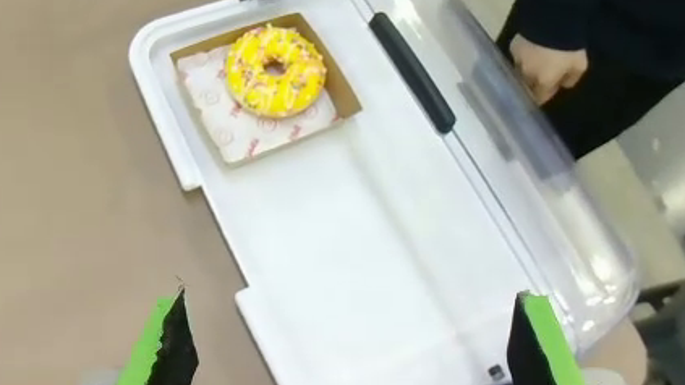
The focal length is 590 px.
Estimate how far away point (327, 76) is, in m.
0.563
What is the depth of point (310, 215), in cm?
51.4
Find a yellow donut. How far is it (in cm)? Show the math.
Position in the image: (276, 68)
Opposite edges: (240, 38), (307, 105)
Apparent span = √((307 − 240)² + (105 − 38)²) = 95 px
Real span ≈ 9.3 cm
Depth = focal length × real span ÷ apparent span = 590 × 9.3 ÷ 95 = 57.8 cm
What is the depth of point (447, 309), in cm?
49.9
